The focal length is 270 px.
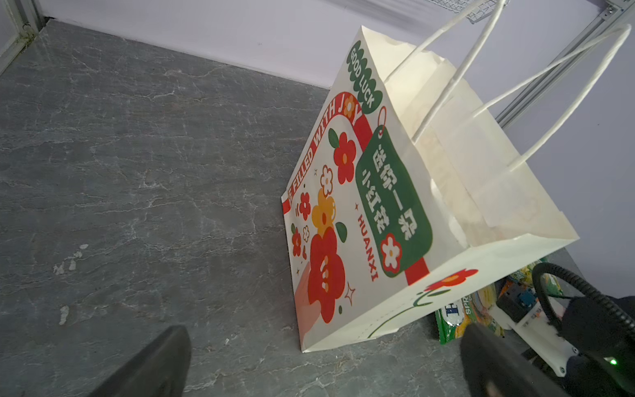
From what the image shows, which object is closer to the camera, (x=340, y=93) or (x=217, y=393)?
(x=340, y=93)

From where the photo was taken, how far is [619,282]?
64.0 centimetres

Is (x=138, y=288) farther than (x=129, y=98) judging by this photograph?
No

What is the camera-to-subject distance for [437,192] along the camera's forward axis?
154mm

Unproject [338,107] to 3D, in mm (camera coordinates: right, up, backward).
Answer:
(21, 85, -270)

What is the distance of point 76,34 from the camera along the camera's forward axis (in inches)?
19.06

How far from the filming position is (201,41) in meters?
0.576

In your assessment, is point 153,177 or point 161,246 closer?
point 161,246

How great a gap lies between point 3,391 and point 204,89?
1.474 ft

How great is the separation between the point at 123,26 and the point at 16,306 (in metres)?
0.496

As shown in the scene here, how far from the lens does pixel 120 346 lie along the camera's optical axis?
28.7 cm

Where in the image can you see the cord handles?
[486, 34]

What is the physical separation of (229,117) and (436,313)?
460 mm

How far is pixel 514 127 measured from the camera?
2.862ft

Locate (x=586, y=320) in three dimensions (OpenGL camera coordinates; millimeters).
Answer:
(255, -107, -262)

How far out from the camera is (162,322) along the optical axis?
30.9 cm

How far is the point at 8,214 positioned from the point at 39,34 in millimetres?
336

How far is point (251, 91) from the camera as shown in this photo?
1.865 ft
